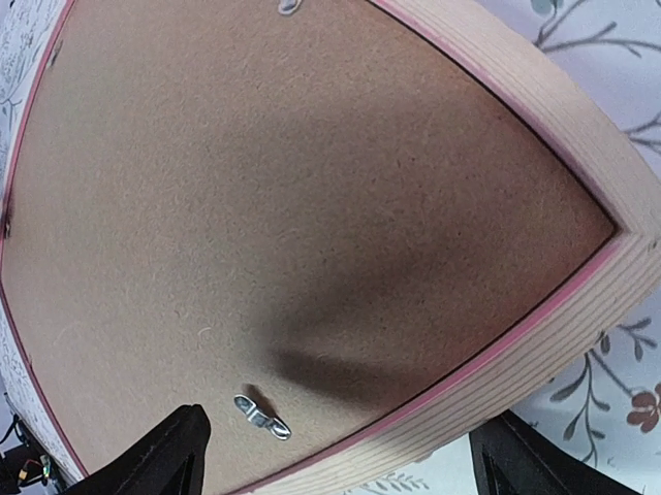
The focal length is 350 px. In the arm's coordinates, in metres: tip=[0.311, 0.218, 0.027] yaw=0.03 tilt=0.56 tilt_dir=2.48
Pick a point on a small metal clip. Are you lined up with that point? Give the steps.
Small metal clip: pixel (258, 418)
Going straight down, the gripper lands at: (356, 403)
Error right in the picture ≈ -0.041 m
Error up in the picture ≈ -0.017 m
Picture right, in the arm's axes = (cos(yaw), sin(yaw)) = (cos(0.03), sin(0.03)) = (1.000, 0.030)
Picture up, in the arm's axes = (-sin(yaw), cos(yaw)) = (-0.030, 1.000)
Move = error right × picture right + error up × picture up = -0.041 × (1.000, 0.030) + (-0.017) × (-0.030, 1.000) = (-0.040, -0.018) m
Goal = tip + move = (0.311, 0.218) + (-0.040, -0.018) = (0.271, 0.200) m
Distance to move = √((-0.040)² + (-0.018)²) = 0.044 m
Lined up (within 0.02 m)? 0.044 ≥ 0.02, so no
